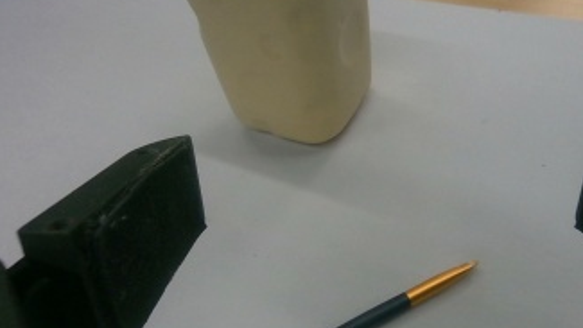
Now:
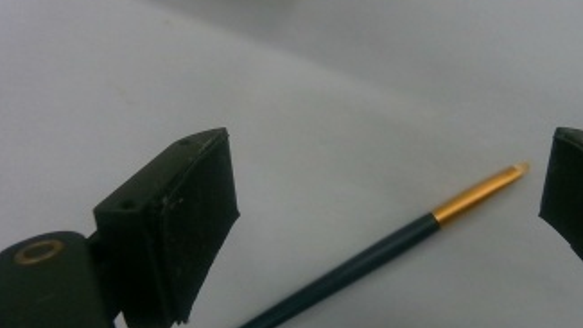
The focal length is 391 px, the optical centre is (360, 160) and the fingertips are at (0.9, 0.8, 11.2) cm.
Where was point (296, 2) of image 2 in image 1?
[326, 164]
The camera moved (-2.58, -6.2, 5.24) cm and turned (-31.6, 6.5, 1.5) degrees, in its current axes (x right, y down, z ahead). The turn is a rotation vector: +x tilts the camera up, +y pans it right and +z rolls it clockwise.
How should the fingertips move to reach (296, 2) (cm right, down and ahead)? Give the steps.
Same point in image 1: (326, 164)
Lens distortion: small
With the camera's turn undone = (326, 164) rotated by (31.6, -6.5, -1.5) degrees = (267, -76)
Shift in y = -76 - 2 = -78 px
Pixels from centre = -76 - 160 = -236 px
Depth = (focal length * move down - pixels from centre * move ahead) / shift = (391 * (-6.2) - (-236) * 5.24) / (-78) = (-2424.2 - (-1236.64)) / (-78) = -1187.56 / (-78) = 15.2 cm
Right of the camera = (x - centre x) * depth / focal length = (296 - 360) * 15.2 / 391 = -2.5 cm
Down from the camera = (y - centre y) * depth / focal length = (2 - 160) * 15.2 / 391 = -6.1 cm
From the fingertips = (right, down, depth) - fingertips = (-2.5, -6.1, 15.2) - (0.9, 0.8, 11.2) = (-3.4, -6.9, 4.0) cm
Between the fingers? no
